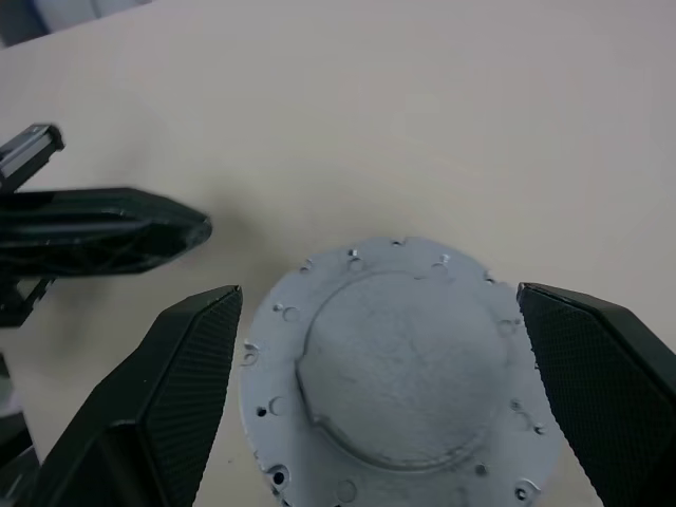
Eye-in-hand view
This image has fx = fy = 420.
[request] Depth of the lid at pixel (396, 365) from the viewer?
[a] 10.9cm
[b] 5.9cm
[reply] a
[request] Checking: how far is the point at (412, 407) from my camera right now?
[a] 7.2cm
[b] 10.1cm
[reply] b
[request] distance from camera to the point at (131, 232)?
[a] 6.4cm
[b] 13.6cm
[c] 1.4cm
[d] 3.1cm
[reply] b
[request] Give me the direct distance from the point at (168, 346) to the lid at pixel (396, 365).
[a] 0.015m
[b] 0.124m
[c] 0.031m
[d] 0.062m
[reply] d
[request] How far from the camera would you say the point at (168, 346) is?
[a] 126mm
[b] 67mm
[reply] b
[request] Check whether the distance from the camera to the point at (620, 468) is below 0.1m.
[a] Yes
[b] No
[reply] a
